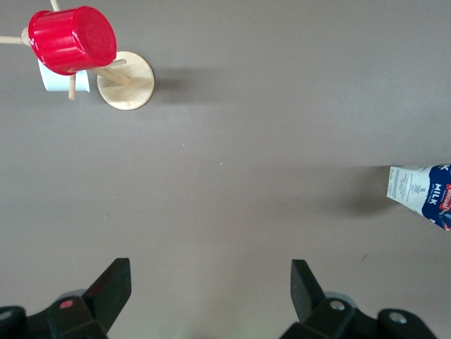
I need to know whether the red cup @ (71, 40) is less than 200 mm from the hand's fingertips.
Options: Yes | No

No

